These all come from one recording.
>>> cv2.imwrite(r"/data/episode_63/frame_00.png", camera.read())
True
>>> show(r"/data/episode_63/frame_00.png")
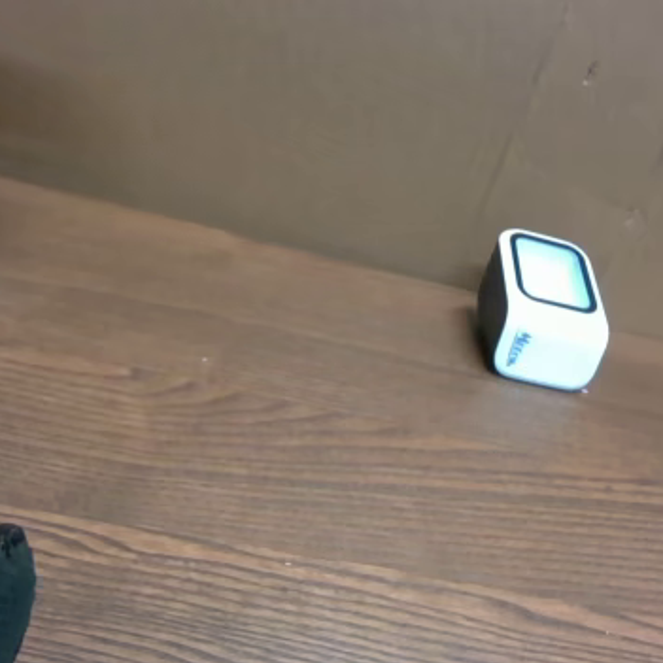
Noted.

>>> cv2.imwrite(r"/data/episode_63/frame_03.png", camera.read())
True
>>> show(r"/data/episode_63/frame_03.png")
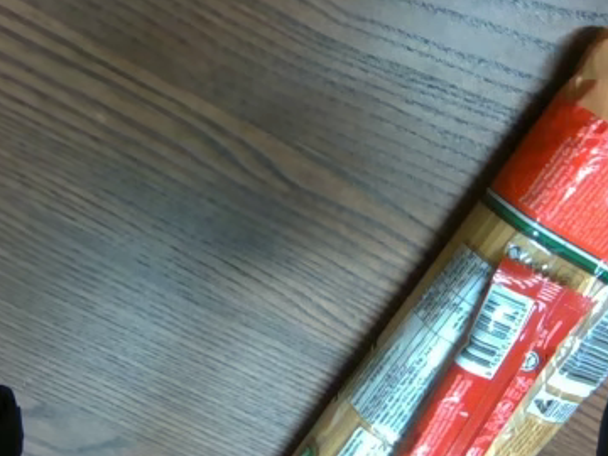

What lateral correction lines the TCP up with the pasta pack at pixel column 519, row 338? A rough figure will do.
8 cm right
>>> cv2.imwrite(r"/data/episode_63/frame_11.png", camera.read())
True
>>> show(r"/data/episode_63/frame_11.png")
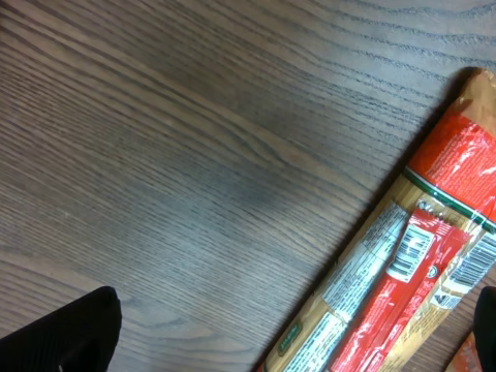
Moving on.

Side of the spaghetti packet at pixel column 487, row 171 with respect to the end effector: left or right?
right
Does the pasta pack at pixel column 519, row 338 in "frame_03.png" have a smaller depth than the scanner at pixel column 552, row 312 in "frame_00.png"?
yes
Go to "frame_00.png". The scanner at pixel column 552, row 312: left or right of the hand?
right
